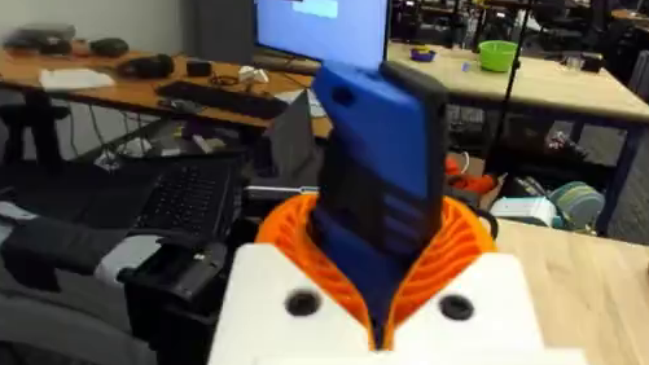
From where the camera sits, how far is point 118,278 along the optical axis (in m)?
0.376

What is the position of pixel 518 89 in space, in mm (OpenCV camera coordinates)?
(911, -435, 2148)

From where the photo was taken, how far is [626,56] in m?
5.242

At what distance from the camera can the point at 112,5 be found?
8.789 feet

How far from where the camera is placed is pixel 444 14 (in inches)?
202.56

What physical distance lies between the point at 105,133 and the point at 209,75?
48.71 inches

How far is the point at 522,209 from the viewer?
0.959 m

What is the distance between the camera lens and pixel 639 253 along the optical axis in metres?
0.788

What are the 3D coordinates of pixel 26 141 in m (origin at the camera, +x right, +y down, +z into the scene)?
(-1.198, -0.167, 2.014)

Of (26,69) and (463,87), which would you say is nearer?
(26,69)

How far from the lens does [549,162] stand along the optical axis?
222.7 cm

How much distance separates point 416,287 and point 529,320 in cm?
3.3

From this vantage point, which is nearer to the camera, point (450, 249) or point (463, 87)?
point (450, 249)

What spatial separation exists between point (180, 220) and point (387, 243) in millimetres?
690

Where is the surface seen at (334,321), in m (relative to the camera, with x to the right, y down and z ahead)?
(0.003, 0.038, 0.129)

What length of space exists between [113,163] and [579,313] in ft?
8.501

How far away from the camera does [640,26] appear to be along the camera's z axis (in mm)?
4989

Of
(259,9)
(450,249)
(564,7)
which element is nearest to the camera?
(450,249)

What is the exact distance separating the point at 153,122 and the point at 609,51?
5.091 m

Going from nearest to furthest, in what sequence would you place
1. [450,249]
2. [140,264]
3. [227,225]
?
[450,249] < [140,264] < [227,225]

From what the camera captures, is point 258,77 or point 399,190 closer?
point 399,190

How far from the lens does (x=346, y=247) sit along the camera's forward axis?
16.9cm

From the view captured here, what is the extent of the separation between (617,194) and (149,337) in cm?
227.7
